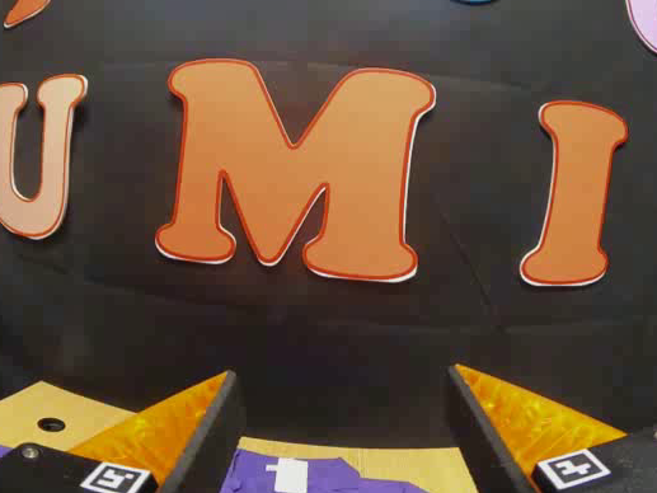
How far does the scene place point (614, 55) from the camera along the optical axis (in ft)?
1.498

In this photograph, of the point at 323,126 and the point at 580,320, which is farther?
the point at 580,320

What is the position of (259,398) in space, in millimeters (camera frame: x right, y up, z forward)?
(-110, -281, 616)

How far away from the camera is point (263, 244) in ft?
1.737

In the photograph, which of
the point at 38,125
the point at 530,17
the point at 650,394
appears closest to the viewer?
the point at 530,17

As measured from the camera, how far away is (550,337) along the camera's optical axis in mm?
567

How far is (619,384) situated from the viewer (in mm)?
590

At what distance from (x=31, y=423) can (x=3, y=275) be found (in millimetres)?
314

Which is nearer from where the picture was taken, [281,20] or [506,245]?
[281,20]

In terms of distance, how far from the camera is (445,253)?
1.749 feet

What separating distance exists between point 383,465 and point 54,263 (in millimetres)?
663

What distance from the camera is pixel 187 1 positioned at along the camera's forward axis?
466 mm

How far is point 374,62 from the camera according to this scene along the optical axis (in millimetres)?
474

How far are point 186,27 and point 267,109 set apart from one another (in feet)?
0.643

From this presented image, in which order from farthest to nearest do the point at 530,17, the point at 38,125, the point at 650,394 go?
the point at 650,394, the point at 38,125, the point at 530,17

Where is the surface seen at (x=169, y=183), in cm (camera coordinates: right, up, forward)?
(-21.5, 9.2, 51.6)

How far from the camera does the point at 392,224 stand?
52.0cm

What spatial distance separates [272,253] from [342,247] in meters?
0.092

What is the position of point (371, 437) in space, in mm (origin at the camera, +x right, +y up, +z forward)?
(73, -377, 634)

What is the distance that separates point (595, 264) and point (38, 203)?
34.64 inches

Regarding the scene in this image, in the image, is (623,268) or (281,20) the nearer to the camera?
(281,20)

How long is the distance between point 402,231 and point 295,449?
0.470 m

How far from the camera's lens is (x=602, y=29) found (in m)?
0.448
